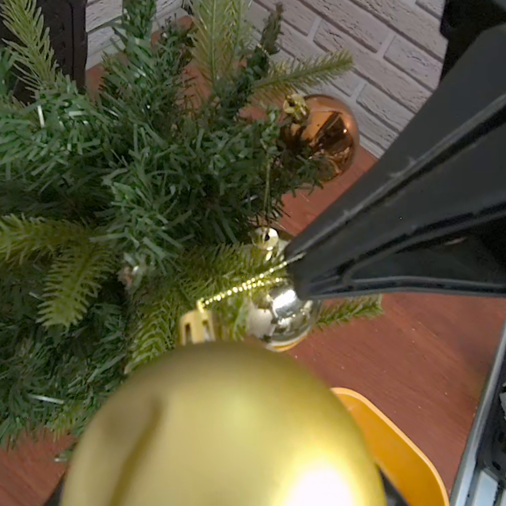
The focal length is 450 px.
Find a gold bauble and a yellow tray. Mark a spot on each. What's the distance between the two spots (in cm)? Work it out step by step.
Gold bauble: at (225, 504), depth ≈ 6.5 cm
Yellow tray: at (407, 468), depth ≈ 46.5 cm
Difference in the image plane ≈ 27.4 cm
Depth difference = 46.5 − 6.5 = 40.0 cm
Distance = √(difference in the image plane² + depth difference²) = √(27.4² + 40.0²) = 48.5 cm
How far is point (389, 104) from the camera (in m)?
0.786
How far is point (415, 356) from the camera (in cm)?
58.4
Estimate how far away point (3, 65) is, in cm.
16.1
